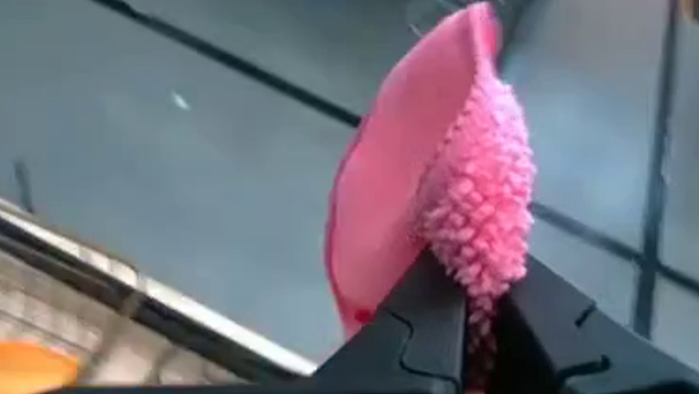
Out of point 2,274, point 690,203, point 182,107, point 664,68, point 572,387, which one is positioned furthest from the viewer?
point 664,68

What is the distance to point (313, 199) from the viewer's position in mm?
1882

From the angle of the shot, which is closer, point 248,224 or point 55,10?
point 248,224

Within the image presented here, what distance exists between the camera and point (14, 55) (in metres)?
2.014

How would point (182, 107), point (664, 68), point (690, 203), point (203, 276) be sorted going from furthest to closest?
point (664, 68) > point (690, 203) > point (182, 107) > point (203, 276)

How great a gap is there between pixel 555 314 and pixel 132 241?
1698 mm

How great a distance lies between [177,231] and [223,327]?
3.816ft

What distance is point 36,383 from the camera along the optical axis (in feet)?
1.710

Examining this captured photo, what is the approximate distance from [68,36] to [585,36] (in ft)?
7.587

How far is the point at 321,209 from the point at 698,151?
5.830ft

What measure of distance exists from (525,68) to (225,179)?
1.489m

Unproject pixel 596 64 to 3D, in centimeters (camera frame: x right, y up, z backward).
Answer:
(119.5, 63.7, -280.2)

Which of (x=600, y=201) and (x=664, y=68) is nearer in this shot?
(x=600, y=201)

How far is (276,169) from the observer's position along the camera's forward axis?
1.923 metres

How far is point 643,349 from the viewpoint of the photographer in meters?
0.063

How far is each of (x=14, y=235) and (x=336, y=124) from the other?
1547mm

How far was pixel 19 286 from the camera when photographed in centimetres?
59.9

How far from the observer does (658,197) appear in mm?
2273

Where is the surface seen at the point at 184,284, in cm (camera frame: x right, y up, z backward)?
(-40.8, -21.5, -161.8)

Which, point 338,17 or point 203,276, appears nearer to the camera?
point 203,276

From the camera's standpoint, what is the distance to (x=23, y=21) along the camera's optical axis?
2.126 metres

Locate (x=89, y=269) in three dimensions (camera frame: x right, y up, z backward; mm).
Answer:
(-240, -66, -607)

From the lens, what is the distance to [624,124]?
254.0 centimetres
